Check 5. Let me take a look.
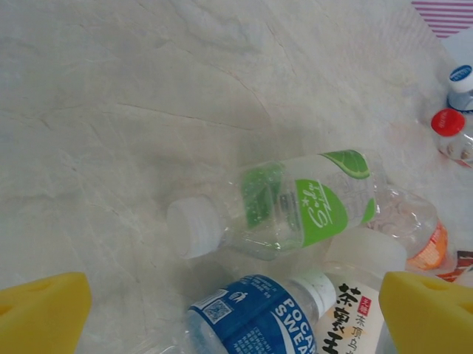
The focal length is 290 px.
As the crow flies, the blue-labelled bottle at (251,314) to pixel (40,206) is five inches.
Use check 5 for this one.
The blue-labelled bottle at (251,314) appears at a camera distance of six inches.
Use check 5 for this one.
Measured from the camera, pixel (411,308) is three inches away.
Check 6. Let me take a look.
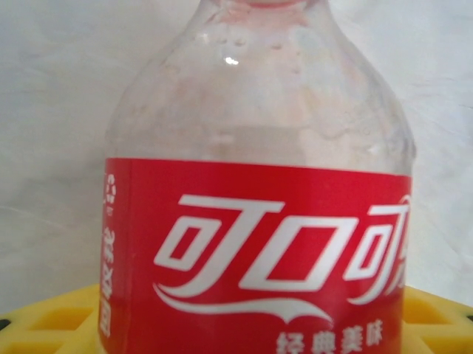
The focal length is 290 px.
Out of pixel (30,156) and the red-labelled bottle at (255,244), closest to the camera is the red-labelled bottle at (255,244).
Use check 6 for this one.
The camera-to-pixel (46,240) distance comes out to four inches.
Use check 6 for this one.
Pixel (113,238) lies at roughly two inches from the camera.
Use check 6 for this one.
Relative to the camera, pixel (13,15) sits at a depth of four inches.
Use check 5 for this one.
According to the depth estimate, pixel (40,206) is six inches from the camera.
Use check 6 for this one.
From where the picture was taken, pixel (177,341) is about two inches away.
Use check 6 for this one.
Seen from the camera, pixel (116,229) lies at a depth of two inches.
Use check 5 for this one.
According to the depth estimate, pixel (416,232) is nine inches from the camera.
